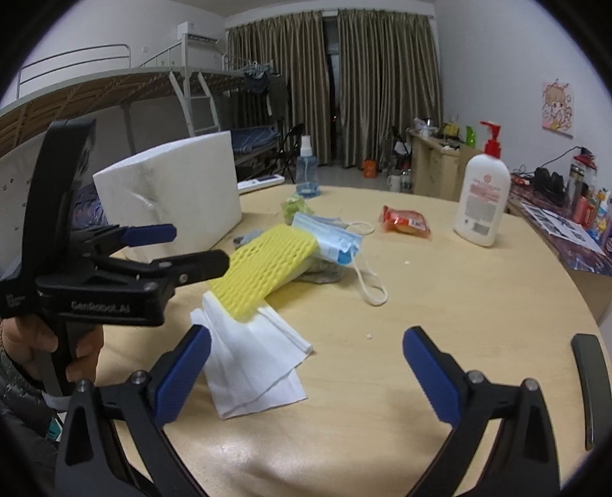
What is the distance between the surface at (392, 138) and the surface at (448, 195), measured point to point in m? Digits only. 1.82
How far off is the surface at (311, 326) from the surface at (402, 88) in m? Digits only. 3.67
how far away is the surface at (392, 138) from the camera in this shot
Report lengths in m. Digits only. 2.74
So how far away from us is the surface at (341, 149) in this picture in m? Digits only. 3.40
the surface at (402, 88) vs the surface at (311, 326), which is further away surface at (402, 88)
